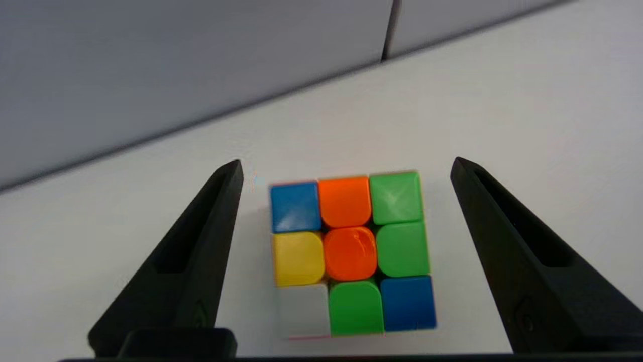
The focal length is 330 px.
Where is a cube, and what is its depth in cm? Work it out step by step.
Pixel: (407, 292)
Edges: (406, 277), (410, 329)
Size in the image = sqrt((410 - 406)^2 + (329 - 277)^2) = 52 px
Real size ≈ 1.7 cm
Distance = focal length * real size / size in the image = 330 * 1.7 / 52 = 10.8 cm
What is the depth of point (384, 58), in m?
0.195
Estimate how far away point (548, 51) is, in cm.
19.1
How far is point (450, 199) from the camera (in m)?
0.181
